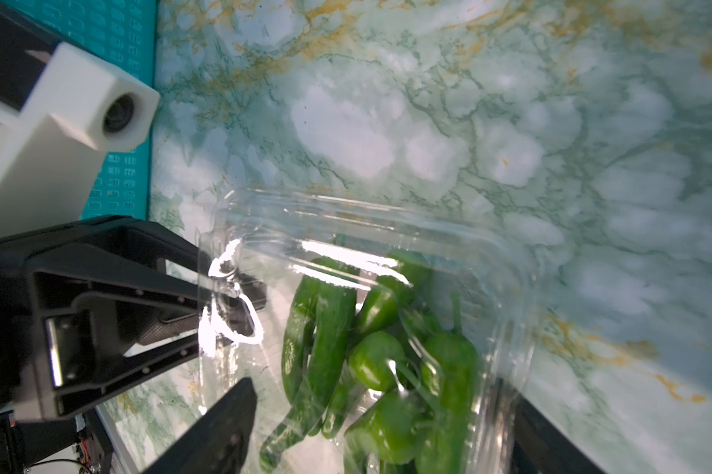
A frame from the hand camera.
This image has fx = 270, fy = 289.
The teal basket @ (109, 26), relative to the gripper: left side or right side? Left.
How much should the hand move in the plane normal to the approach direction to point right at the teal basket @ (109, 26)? Left: 8.8 inches, up: 5.4 inches.
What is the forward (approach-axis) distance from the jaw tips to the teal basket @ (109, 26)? 8.8 inches.
